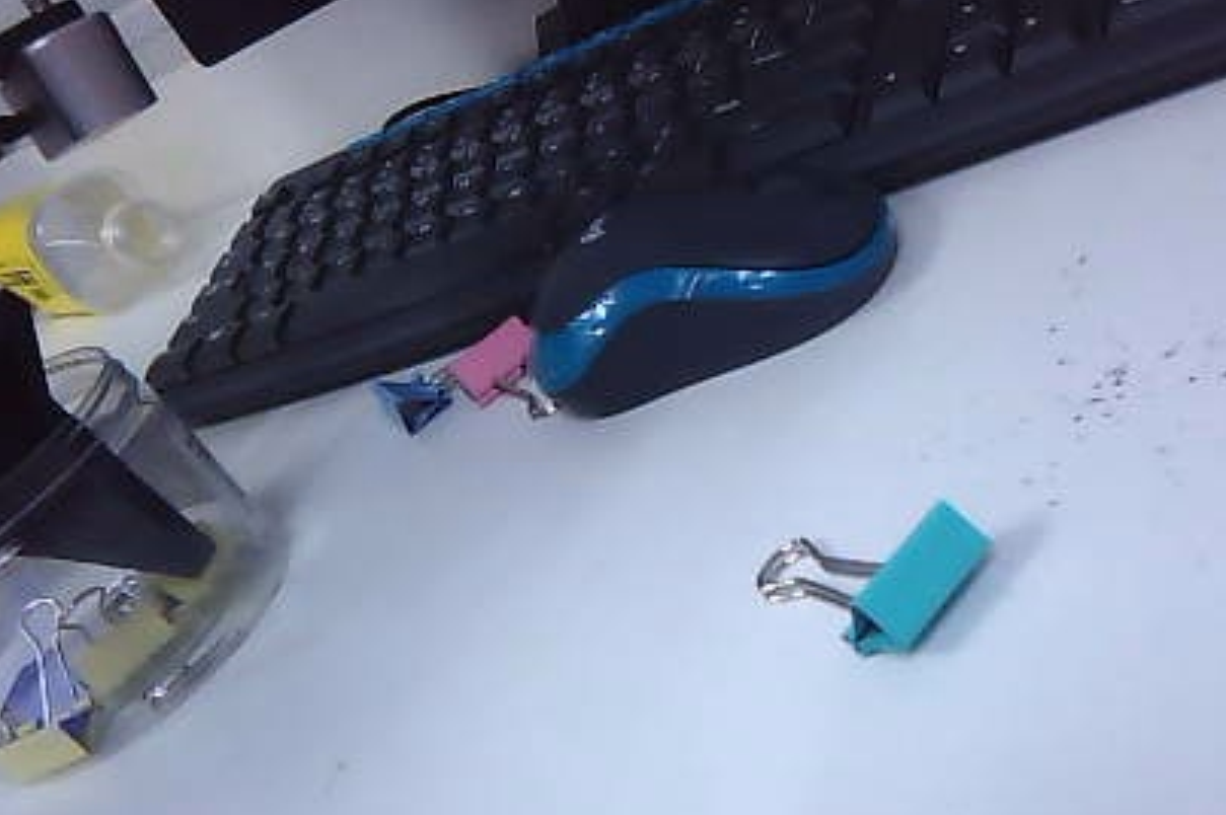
### What is the depth value of the mouse?
32.6 cm

### How much length does the mouse have?
9.1 cm

### the keyboard or the teal clip nearer to camera
the teal clip

### Depth to the jar at (38, 661), please.
34.1 cm

### What gripper opening do I need for the mouse?
4.7 cm

